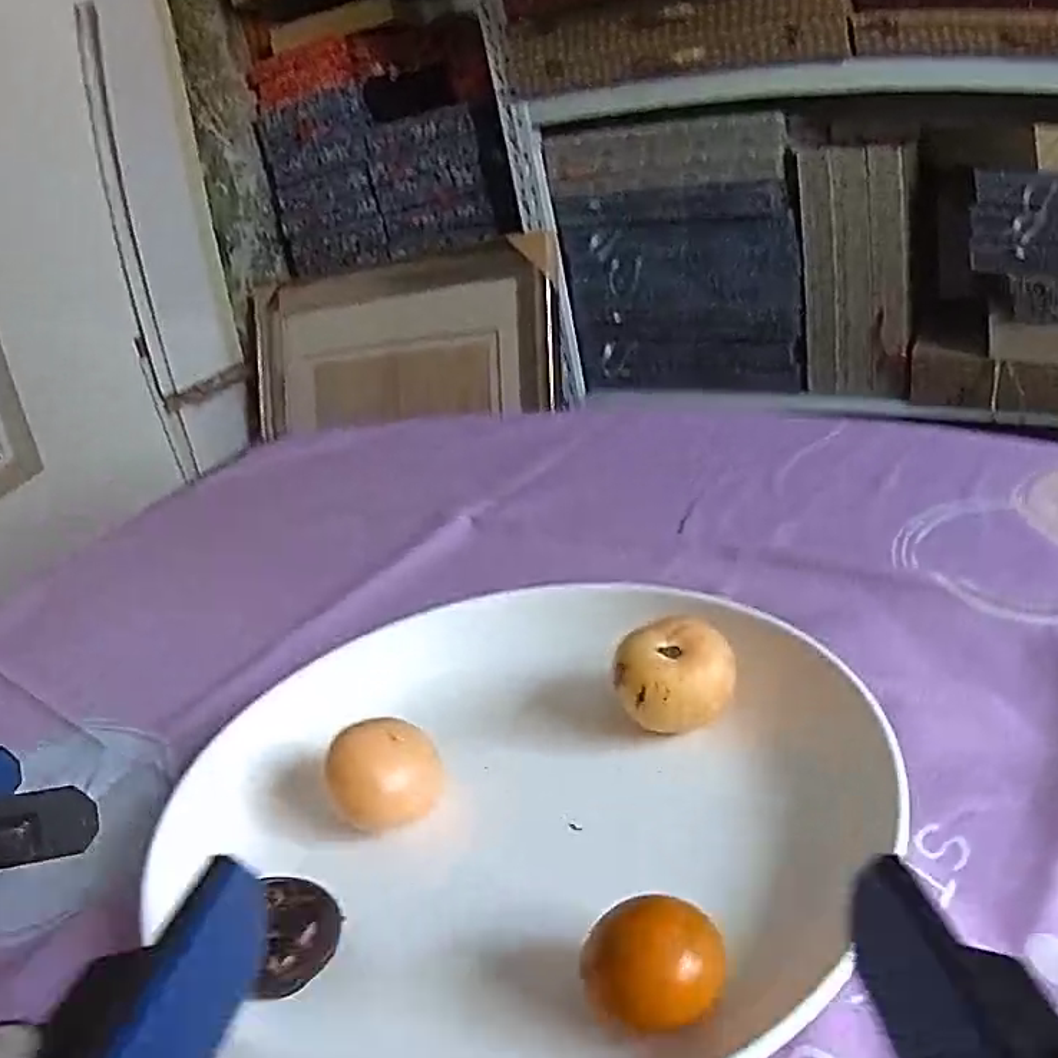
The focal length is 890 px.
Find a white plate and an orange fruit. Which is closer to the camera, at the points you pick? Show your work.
White plate: pixel (522, 866), depth ~ 29.0 cm
Orange fruit: pixel (654, 961), depth ~ 20.8 cm
Comparison: 20.8 < 29.0
Closer to the camera: orange fruit
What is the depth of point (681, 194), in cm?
123.0
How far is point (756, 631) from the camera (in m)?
0.335
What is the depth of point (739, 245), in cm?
124.0
